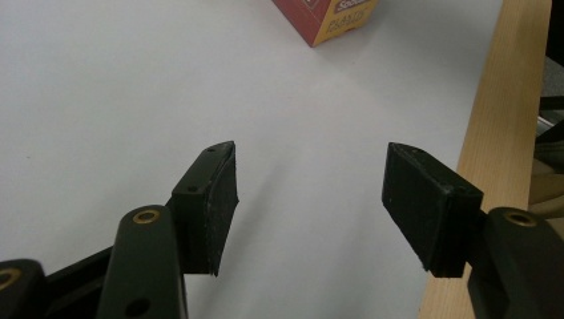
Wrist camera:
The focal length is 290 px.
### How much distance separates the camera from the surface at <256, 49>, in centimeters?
Roughly 20.0 centimeters.

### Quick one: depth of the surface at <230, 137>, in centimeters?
Approximately 17.2 centimeters.

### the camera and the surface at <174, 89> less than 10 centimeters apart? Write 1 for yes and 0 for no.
0

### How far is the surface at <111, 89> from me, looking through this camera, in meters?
I'd estimate 0.167 meters.

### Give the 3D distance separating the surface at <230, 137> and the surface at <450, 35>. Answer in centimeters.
I'd say 21.4 centimeters.

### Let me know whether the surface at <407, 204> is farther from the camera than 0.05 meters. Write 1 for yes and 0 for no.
1

